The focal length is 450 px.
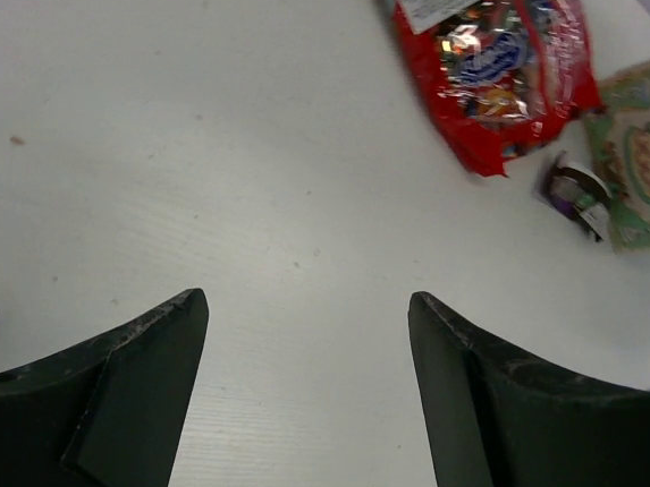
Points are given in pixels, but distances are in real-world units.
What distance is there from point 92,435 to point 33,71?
0.831 ft

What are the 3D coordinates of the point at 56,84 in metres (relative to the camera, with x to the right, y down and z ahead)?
(-0.158, -0.093, 0.259)

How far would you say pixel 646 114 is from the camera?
1.518 feet

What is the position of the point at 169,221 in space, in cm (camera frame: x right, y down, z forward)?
(-10.0, -1.4, 28.6)

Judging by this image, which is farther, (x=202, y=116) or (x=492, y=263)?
(x=492, y=263)

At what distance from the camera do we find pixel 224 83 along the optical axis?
311 millimetres

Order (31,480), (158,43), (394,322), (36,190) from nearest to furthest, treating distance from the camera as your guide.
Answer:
1. (31,480)
2. (36,190)
3. (158,43)
4. (394,322)

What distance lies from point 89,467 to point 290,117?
292mm

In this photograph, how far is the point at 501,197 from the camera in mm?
450

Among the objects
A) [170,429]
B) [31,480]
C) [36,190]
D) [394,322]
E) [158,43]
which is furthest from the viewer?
[394,322]

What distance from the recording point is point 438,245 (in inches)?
15.82

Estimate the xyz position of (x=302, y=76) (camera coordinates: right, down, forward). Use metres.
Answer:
(-0.017, -0.129, 0.344)

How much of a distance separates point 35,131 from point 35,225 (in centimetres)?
5.4

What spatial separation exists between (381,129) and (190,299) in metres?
0.28

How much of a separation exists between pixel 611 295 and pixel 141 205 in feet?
1.77

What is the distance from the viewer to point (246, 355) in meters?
0.30

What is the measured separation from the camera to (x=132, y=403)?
0.09 meters

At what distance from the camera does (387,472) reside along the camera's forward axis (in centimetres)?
35.5

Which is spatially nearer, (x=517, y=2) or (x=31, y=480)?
(x=31, y=480)

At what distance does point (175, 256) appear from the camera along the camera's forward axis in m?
0.29

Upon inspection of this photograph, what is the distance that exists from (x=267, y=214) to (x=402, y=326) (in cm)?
15.0

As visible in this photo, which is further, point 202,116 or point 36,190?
point 202,116

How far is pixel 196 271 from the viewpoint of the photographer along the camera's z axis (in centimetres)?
29.2
